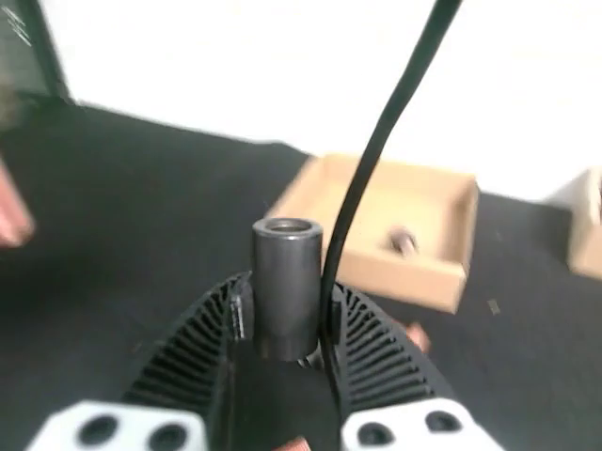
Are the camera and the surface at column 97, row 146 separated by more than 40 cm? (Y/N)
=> Y
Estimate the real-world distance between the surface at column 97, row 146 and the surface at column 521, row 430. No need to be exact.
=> Just about 64 cm.
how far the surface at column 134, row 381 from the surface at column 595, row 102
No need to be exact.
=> Around 42 cm.
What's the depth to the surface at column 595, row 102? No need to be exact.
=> Looks like 36 cm.
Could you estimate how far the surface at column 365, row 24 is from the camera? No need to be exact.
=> Looks like 41 cm.
